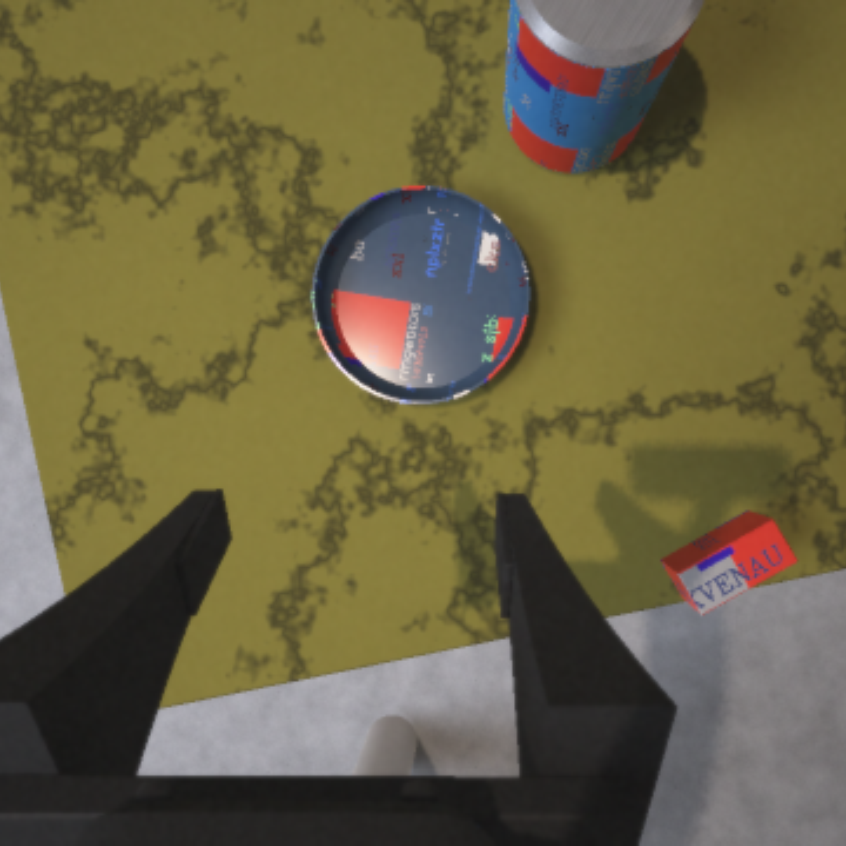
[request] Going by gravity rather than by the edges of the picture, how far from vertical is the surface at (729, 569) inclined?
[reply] 90°.
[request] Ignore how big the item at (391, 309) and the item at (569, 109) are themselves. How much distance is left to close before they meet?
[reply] 39 millimeters.
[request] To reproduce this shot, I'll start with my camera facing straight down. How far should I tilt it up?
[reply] 6°.
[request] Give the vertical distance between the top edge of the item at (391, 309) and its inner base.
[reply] 17 millimeters.
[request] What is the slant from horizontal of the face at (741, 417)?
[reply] 0°.
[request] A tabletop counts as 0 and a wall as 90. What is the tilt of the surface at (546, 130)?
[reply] 90°.
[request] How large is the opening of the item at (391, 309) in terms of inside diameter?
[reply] 109 millimeters.
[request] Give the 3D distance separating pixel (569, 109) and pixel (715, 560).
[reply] 219 millimeters.
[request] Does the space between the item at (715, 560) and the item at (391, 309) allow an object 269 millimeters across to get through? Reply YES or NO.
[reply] NO.
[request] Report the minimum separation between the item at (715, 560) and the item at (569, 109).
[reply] 199 millimeters.
